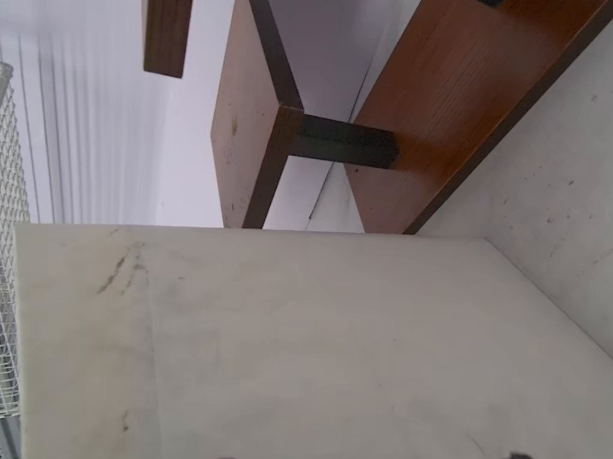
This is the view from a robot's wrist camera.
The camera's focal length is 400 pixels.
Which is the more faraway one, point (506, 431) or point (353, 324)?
point (353, 324)
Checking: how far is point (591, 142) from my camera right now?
approximately 22.1cm
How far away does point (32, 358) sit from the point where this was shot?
approximately 13.8cm
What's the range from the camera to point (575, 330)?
approximately 21.7cm
